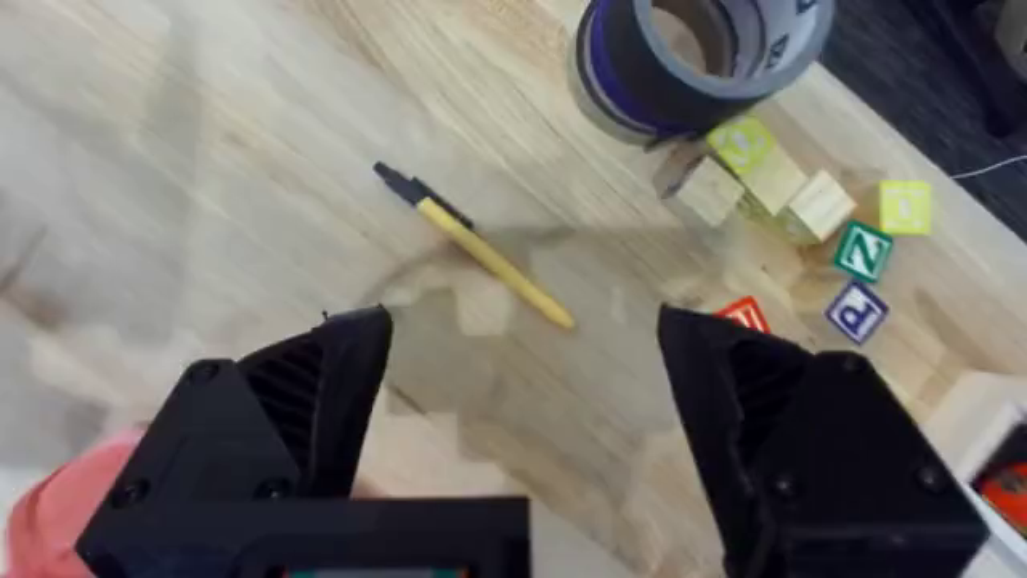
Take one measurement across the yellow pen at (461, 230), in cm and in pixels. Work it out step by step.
Actual span ≈ 14.4 cm
Opposite edges: (379, 162), (573, 323)
Span in pixels = √((573 − 379)² + (323 − 162)²) = 252 px
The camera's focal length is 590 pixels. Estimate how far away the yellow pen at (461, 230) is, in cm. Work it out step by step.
Depth = focal length × actual span ÷ span in pixels = 590 × 14.4 ÷ 252 = 33.7 cm
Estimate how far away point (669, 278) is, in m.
0.355
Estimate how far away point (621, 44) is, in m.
0.278
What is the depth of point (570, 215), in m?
0.350
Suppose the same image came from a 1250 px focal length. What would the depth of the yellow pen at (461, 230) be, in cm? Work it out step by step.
Depth = focal length × actual span ÷ span in pixels = 1250 × 14.4 ÷ 252 = 71.4 cm
